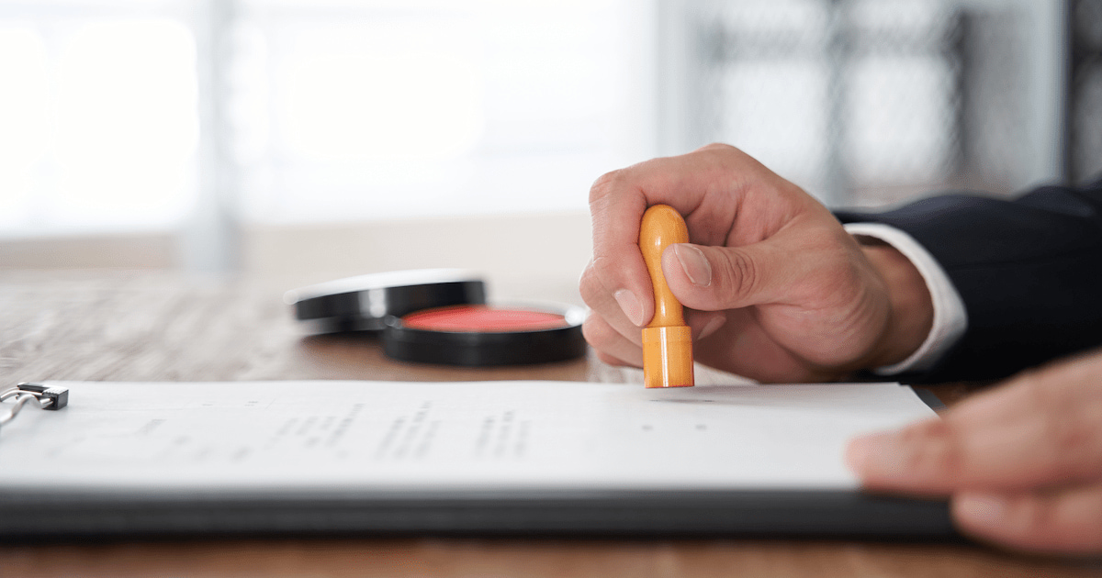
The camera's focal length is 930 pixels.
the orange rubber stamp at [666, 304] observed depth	33.3 centimetres
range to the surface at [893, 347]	39.1 centimetres
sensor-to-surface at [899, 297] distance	39.1 centimetres
